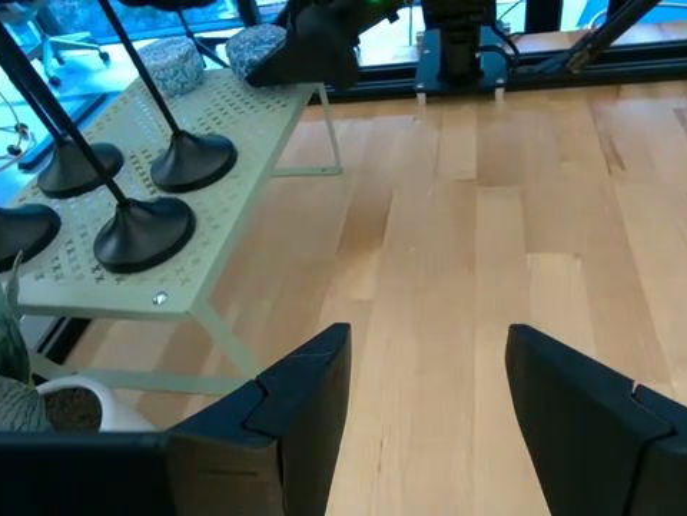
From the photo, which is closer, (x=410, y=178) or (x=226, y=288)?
(x=226, y=288)

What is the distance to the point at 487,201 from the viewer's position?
49.0 cm

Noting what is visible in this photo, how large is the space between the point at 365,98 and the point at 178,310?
19.81 inches

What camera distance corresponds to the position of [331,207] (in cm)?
53.8

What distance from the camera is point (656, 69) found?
0.577 meters

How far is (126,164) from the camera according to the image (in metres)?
0.417

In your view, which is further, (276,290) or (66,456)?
(276,290)

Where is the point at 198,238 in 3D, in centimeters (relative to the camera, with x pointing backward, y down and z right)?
(-32.4, -1.3, -9.7)

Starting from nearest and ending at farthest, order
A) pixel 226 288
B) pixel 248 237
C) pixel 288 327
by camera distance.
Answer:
pixel 288 327 < pixel 226 288 < pixel 248 237

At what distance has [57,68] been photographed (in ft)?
11.498

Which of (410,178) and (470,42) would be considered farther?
(470,42)

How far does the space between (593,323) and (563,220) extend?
0.126 m

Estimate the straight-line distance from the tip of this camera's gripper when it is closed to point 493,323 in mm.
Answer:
301

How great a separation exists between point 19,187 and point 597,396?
9.656 ft

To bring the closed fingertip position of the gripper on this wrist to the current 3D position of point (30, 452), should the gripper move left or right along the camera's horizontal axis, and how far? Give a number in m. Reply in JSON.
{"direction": "left", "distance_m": 0.044}

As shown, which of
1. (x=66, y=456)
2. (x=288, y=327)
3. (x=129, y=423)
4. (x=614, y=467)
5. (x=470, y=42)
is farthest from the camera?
(x=470, y=42)

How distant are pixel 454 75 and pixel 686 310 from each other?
43.1 cm

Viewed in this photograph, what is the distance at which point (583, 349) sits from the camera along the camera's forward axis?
35.3 centimetres

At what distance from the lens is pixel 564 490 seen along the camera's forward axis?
0.247 ft

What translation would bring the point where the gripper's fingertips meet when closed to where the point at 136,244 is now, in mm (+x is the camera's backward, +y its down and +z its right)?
(-206, -29, -154)

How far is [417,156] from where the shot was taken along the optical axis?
1.872 feet

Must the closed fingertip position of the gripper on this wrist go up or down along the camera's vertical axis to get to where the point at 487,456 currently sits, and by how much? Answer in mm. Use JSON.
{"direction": "down", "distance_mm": 119}

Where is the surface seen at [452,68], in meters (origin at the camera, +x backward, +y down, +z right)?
(-0.628, -0.261, 0.152)

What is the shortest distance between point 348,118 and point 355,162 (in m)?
0.109

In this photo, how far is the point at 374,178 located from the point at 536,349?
1.588 feet

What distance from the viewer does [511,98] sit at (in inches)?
24.47

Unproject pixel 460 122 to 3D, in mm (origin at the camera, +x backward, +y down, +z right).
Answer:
(-604, -179, 156)
